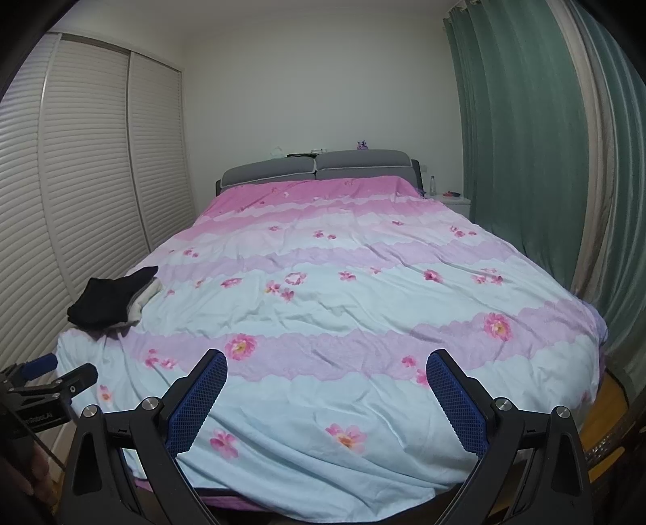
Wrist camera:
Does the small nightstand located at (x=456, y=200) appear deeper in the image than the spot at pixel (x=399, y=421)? yep
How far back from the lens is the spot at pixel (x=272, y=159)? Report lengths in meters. 2.082
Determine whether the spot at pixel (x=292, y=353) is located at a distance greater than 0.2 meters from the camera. yep
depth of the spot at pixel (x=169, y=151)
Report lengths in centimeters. 179.8
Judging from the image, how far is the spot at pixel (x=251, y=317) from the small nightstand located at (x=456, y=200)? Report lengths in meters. 2.350
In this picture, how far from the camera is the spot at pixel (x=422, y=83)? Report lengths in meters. 1.768
